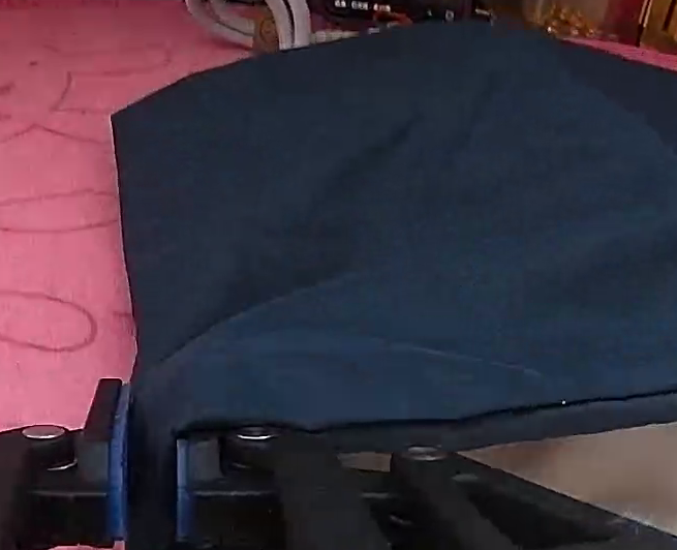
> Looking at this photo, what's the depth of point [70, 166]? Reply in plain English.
About 28.0 centimeters.
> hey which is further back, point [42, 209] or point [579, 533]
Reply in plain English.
Point [42, 209] is deeper.
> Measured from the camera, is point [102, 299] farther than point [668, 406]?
Yep.
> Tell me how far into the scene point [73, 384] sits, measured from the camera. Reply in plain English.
Approximately 21.9 centimeters.
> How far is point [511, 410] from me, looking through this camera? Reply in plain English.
The camera is 14.7 centimeters from point [511, 410].
